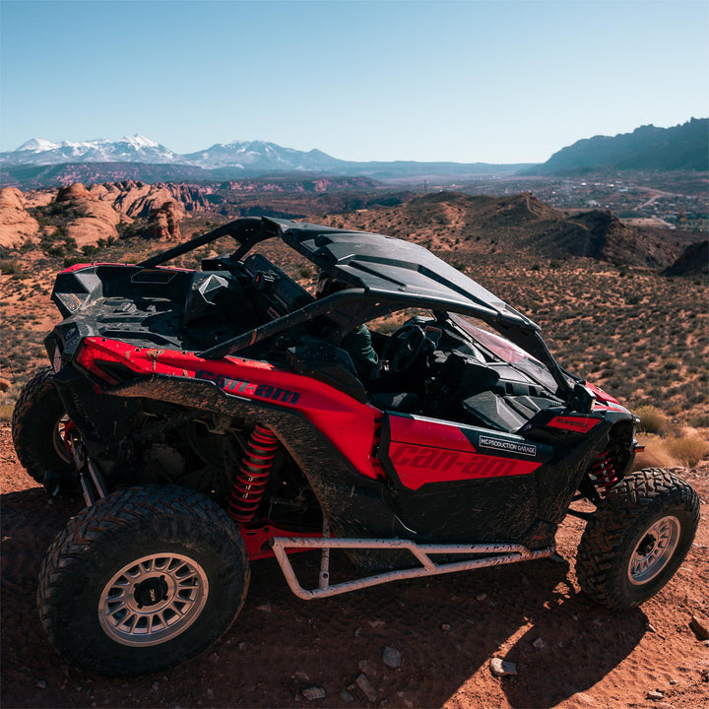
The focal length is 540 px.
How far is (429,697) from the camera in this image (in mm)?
3027

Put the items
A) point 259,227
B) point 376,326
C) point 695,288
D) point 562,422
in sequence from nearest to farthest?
point 562,422 → point 259,227 → point 376,326 → point 695,288

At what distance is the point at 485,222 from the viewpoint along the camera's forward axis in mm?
64312

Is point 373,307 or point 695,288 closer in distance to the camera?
point 373,307

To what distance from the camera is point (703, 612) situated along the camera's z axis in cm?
421

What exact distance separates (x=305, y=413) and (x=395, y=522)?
94 cm

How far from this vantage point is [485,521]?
349cm

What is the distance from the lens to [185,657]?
2873mm

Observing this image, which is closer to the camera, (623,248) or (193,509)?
(193,509)

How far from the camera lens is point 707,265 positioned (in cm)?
4012

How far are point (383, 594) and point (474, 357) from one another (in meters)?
1.83

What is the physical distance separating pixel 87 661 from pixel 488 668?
230 centimetres

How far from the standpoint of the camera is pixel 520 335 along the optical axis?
3148 millimetres

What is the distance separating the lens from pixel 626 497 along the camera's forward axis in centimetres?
384

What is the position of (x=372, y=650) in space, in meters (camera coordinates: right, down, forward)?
(0.11, 1.80, 3.26)

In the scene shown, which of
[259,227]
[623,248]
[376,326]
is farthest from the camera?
[623,248]

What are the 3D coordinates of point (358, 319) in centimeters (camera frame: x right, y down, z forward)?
(2, -19, 292)

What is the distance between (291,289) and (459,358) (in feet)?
4.32

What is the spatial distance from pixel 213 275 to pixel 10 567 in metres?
2.36

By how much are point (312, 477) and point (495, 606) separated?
188cm

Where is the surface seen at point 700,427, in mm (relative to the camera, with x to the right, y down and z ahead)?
(6436, 1364, 9961)

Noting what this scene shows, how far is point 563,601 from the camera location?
13.3ft

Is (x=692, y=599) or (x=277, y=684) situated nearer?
(x=277, y=684)
